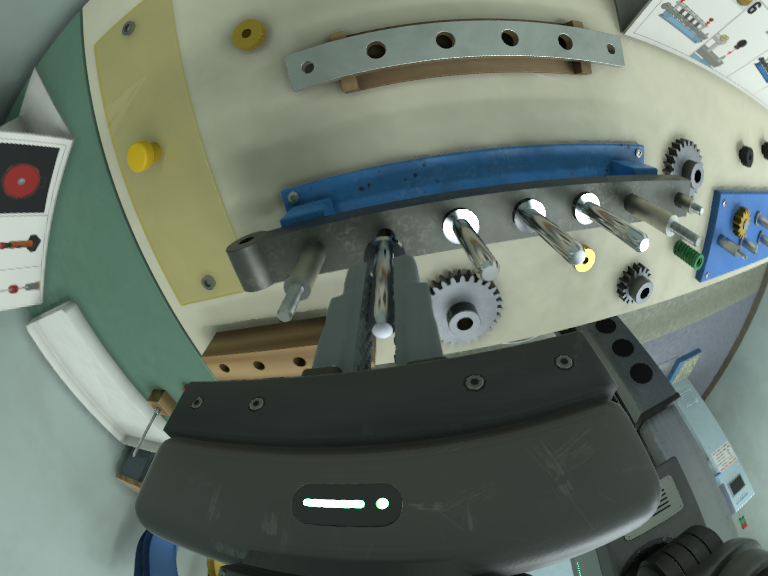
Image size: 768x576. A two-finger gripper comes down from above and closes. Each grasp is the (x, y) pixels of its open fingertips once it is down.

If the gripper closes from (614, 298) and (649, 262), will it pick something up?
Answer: Yes

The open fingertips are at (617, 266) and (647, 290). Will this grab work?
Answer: Yes

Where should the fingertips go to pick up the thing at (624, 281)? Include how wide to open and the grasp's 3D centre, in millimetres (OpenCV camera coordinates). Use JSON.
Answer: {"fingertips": [[622, 308], [645, 257]], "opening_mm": 75, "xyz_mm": [313, -5, 278]}

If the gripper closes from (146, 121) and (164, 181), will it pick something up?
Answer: Yes

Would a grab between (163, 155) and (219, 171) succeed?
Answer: No

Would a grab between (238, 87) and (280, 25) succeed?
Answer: No

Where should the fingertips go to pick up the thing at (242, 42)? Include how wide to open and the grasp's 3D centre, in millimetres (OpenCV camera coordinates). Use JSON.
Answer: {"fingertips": [[237, 60], [271, 13]], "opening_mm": 49, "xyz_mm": [-107, -206, 165]}

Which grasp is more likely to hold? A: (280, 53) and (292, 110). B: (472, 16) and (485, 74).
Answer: B

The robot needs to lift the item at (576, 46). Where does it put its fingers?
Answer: [[464, 16], [477, 74]]

